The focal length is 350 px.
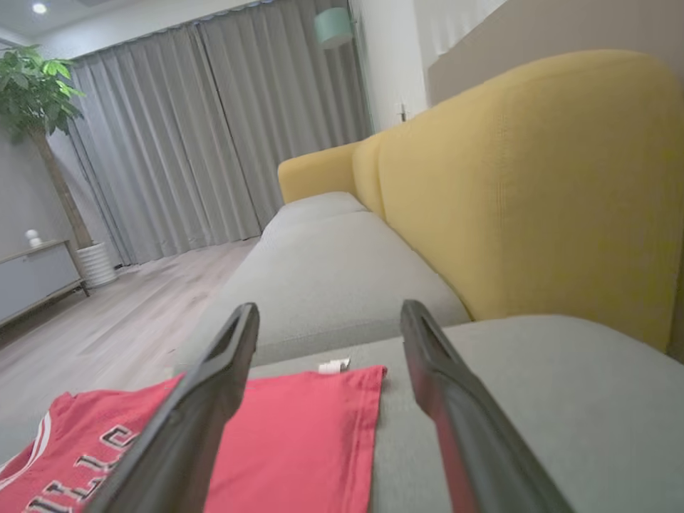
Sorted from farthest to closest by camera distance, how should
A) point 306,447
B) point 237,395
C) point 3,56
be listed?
point 3,56 → point 306,447 → point 237,395

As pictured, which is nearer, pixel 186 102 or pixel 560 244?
pixel 560 244

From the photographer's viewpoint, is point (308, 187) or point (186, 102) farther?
point (186, 102)

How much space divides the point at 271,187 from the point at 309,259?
9.456 feet

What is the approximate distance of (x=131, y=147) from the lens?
11.430ft

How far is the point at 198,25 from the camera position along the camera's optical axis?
10.765 feet

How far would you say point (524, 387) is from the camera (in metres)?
0.323

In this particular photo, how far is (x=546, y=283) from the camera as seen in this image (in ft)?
1.808

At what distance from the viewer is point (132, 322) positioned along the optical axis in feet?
6.195

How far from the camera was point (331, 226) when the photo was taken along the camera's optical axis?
53.01 inches

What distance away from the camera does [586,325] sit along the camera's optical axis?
1.411ft

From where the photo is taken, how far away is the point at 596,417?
0.276m

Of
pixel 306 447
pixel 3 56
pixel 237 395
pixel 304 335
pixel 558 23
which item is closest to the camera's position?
pixel 237 395

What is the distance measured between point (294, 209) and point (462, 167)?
1681mm

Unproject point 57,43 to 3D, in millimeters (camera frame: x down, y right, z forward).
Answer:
(-2004, -2658, 3204)

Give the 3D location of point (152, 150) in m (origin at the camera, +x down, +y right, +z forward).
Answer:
(-1.061, -1.904, 3.506)

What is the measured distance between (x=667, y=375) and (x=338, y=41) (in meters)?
3.292

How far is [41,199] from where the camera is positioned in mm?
2885

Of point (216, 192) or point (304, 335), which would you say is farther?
point (216, 192)

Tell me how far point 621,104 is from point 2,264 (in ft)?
9.634

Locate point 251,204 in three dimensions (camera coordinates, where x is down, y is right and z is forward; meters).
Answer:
(-0.534, -0.947, 3.667)

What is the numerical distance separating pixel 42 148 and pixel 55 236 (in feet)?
2.381

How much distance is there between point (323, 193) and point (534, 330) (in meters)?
2.469
